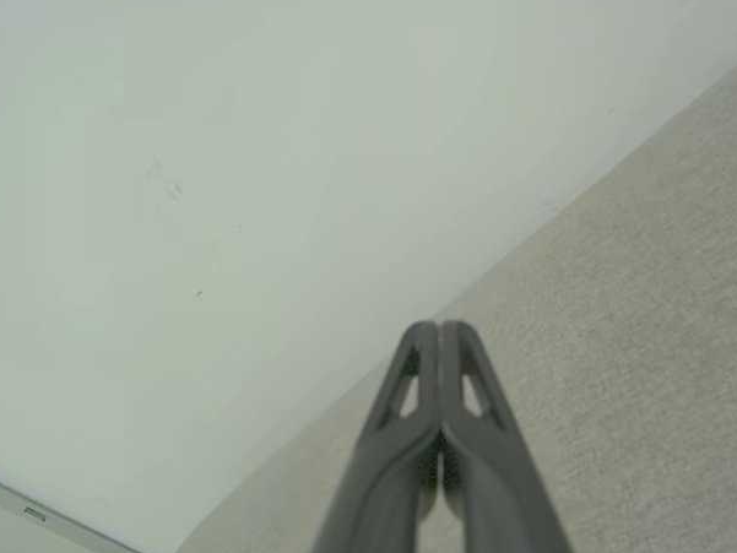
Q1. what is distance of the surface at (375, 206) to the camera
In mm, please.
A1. around 656 mm

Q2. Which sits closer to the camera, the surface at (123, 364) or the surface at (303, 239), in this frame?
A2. the surface at (303, 239)

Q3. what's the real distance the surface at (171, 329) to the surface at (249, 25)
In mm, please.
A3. around 401 mm

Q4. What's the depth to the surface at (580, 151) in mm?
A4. around 583 mm

